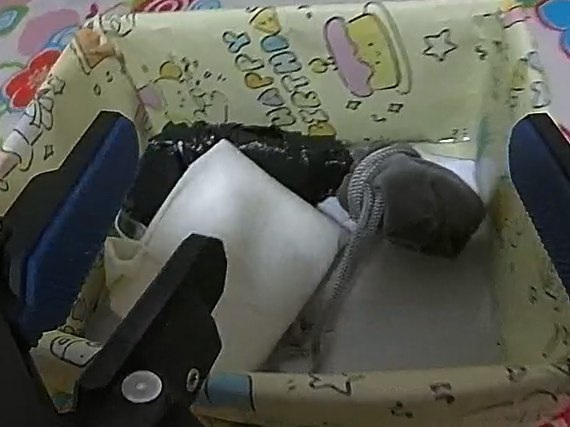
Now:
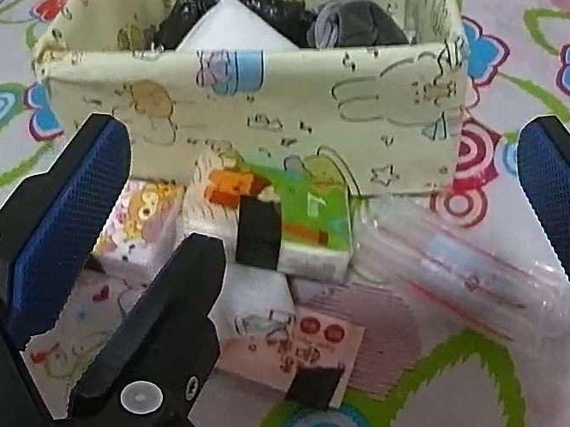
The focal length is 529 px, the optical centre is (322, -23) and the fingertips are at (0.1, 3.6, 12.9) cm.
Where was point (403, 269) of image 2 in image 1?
out of view
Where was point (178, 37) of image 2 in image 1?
[158, 198]
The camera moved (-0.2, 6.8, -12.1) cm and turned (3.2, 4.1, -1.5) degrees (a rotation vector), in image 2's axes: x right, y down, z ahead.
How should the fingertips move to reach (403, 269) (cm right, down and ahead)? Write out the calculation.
Match in image 1: out of view, so can't triangulate
Estimated depth ≈ 21.3 cm
Right of the camera ≈ 3.7 cm
Down from the camera ≈ 13.3 cm
From the fingertips = (right, down, depth) − fingertips = (3.7, 13.3, 21.3) − (0.1, 3.6, 12.9) = (3.6, 9.7, 8.4) cm
Between the fingers? no
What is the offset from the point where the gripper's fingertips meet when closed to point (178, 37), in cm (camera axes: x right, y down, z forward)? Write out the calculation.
Match in image 1: (158, 198)
Lens distortion: too large to triangulate
Estimated depth ≈ 31.1 cm
Right of the camera ≈ -8.7 cm
Down from the camera ≈ 3.7 cm
From the fingertips = (right, down, depth) − fingertips = (-8.7, 3.7, 31.1) − (0.1, 3.6, 12.9) = (-8.8, 0.1, 18.2) cm
Between the fingers? no
